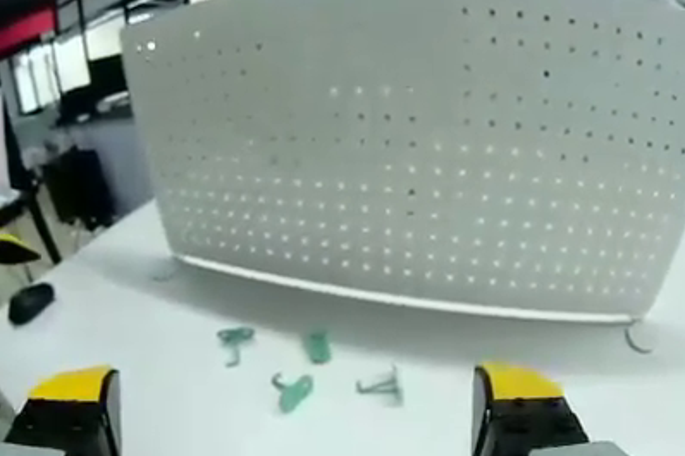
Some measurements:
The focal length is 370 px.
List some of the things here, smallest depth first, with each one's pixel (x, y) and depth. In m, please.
green plastic hook: [291, 394], 0.315 m
green plastic hook: [391, 386], 0.322 m
green plastic hook: [317, 346], 0.378 m
green plastic hook: [233, 339], 0.404 m
black computer mouse: [31, 300], 0.452 m
black office chair: [78, 188], 2.363 m

